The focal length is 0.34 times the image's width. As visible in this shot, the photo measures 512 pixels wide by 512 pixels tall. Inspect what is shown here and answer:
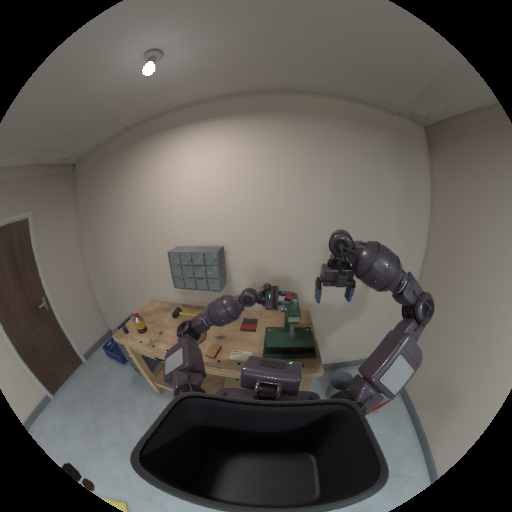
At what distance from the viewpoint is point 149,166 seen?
1127mm

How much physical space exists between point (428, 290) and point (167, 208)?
7.804 ft

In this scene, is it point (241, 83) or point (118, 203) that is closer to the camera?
point (241, 83)

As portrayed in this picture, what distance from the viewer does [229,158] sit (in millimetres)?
1069

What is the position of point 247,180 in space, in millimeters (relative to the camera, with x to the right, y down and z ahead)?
(-58, -514, 1106)

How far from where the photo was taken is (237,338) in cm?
106.5

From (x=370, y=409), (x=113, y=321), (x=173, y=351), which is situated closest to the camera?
(x=370, y=409)

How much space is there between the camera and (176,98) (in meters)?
0.806

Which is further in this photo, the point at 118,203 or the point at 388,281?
the point at 118,203

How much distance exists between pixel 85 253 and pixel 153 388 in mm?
1869

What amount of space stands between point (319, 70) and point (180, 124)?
1074 millimetres

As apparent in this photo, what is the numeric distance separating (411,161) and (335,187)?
2.689 feet

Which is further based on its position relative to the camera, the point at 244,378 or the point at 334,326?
the point at 334,326

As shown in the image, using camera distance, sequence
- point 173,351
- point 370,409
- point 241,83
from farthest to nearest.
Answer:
1. point 241,83
2. point 173,351
3. point 370,409

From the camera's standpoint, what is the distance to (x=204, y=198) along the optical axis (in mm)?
1173

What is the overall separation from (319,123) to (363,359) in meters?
2.350

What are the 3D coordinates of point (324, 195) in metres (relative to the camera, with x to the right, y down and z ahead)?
(0.469, -0.414, 1.078)

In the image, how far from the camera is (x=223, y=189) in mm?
1141

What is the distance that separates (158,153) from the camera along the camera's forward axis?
3.570 ft

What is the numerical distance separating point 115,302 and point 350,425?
2.482m

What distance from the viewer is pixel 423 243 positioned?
105.4 cm

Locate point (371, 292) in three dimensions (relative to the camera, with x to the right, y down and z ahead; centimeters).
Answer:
(99.8, 31.5, 125.0)

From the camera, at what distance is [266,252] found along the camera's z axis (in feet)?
4.089
